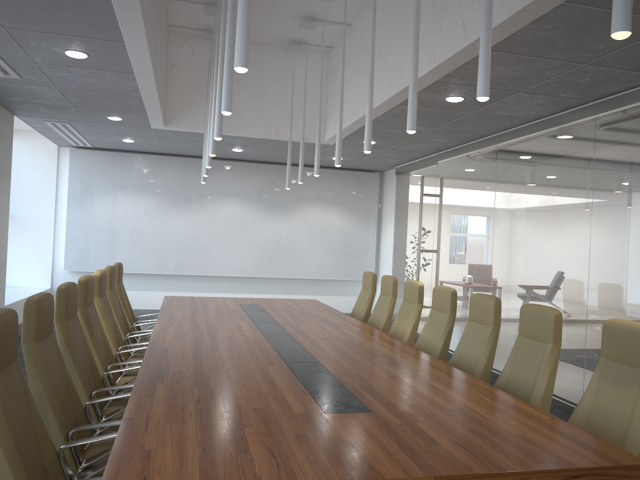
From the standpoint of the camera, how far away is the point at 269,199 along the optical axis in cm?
1214

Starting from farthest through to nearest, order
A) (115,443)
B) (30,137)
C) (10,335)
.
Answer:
1. (30,137)
2. (10,335)
3. (115,443)

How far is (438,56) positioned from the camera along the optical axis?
5132 mm

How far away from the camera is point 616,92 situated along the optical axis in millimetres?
5768

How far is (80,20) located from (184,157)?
294 inches

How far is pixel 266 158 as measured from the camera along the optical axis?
11.6 m

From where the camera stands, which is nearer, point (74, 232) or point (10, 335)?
point (10, 335)

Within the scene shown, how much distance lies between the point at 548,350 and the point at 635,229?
7.67 feet

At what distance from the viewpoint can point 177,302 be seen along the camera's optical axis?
7434 millimetres

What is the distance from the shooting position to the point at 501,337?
7.75 metres

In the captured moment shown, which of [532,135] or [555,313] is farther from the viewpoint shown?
[532,135]

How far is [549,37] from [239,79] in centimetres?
566

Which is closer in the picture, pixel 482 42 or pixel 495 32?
pixel 482 42

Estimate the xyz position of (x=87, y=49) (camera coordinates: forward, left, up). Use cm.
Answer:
(520, 218, 179)

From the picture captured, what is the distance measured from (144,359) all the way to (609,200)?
492cm

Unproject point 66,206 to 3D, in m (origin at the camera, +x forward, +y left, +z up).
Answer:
(11.36, 5.19, 0.69)

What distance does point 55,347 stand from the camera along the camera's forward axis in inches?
138

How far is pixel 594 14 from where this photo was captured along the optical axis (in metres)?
3.92

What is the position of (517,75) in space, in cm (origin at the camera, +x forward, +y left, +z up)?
(535, -191, 159)

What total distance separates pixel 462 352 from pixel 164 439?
3.28 metres

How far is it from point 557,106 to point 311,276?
7045 millimetres

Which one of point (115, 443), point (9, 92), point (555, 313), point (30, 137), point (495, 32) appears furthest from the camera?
point (30, 137)

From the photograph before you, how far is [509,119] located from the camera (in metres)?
7.14
